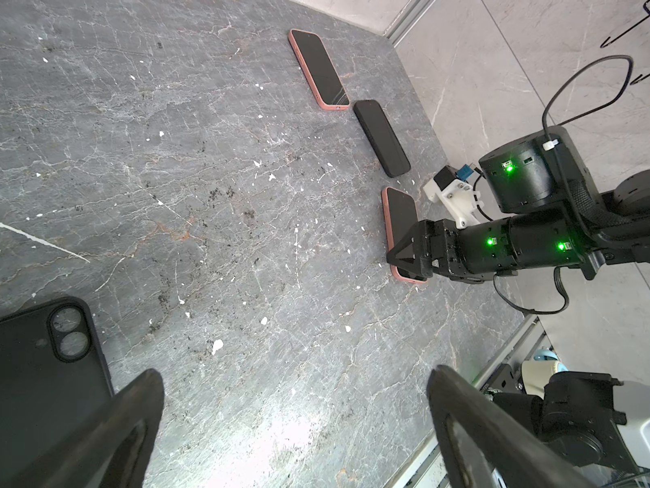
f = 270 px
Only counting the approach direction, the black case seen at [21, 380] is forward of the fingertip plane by 6.0 cm.
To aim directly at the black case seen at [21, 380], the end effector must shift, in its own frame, down.
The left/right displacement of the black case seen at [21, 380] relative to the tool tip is 18.6 cm to the left.
